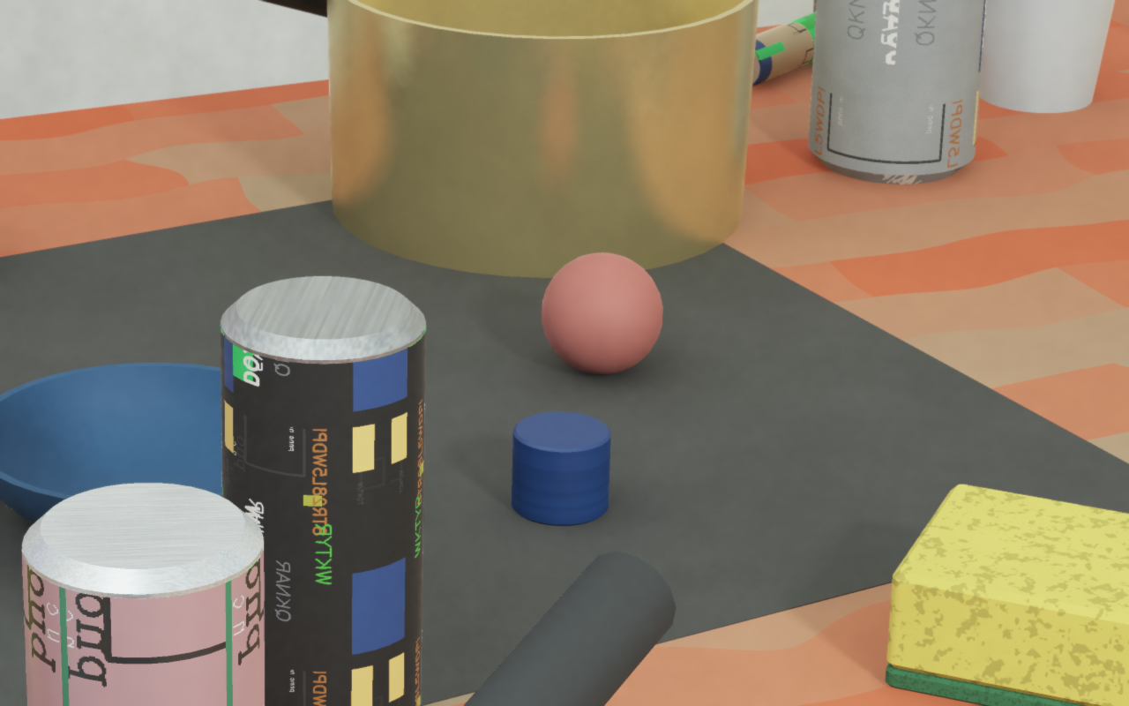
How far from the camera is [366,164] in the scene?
127.6 cm

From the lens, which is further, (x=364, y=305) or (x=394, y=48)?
(x=394, y=48)

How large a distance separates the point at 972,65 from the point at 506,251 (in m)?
0.232

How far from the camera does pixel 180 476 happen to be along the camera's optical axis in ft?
3.515

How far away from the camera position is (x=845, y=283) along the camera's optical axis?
4.147 feet

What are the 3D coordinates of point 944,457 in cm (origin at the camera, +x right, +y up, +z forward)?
(12.7, -3.5, 111.3)

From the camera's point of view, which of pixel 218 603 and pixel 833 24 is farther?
pixel 833 24

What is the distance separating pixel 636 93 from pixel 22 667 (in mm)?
386

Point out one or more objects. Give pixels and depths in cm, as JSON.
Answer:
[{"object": "ball", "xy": [601, 313], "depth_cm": 114.6}]

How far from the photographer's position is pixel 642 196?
125.7 cm

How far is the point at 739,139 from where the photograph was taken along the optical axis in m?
1.295

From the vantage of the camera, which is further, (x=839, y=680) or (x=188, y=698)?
(x=839, y=680)

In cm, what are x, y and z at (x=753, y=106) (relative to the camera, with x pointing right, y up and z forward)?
(8.4, 10.9, 146.6)

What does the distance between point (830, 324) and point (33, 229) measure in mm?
315

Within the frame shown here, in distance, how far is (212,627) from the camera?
0.720 meters

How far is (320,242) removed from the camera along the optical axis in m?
1.289

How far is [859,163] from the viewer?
1.368 metres

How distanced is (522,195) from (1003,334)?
0.612 ft
